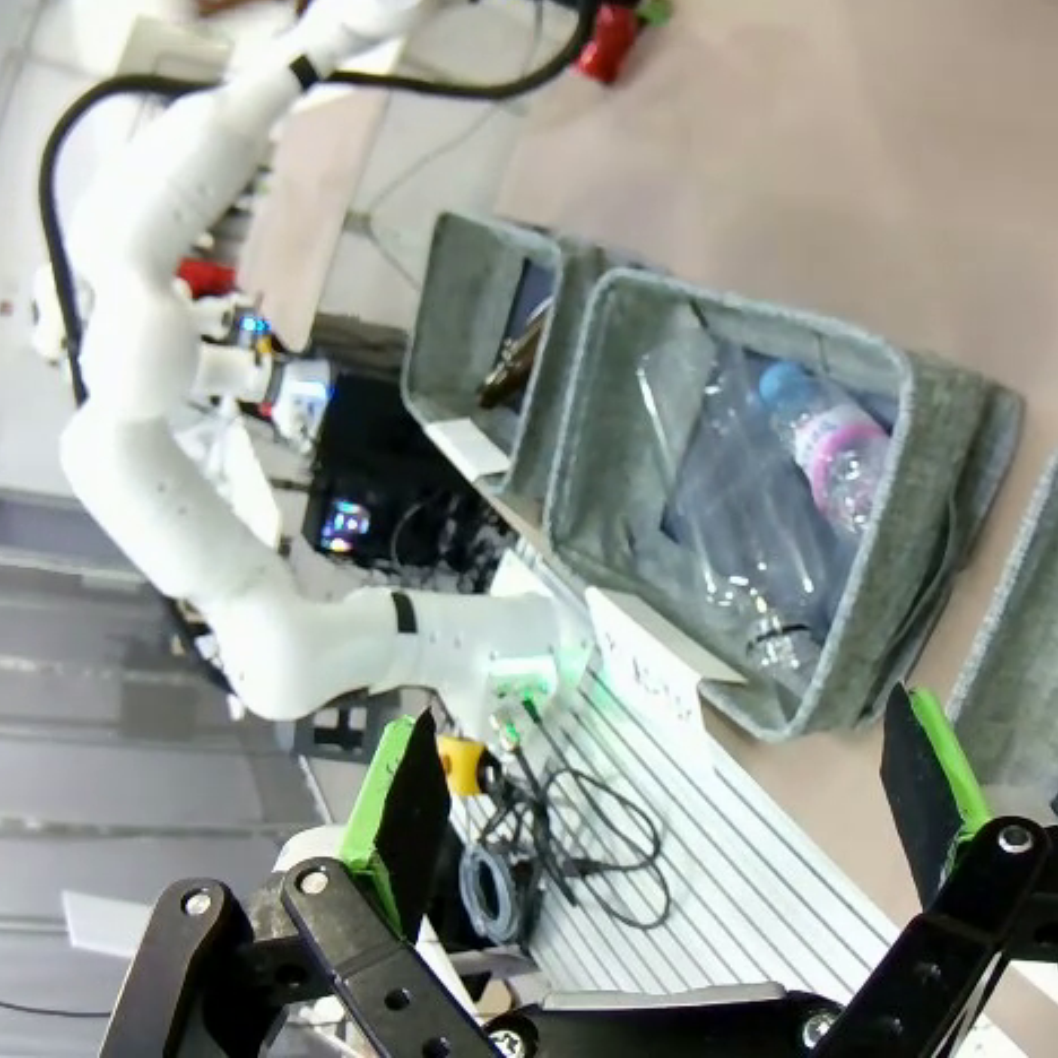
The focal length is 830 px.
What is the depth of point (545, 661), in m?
0.957
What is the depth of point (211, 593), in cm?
74.3
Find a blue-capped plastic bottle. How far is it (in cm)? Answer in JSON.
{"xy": [826, 430], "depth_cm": 46.0}
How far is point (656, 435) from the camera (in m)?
0.637
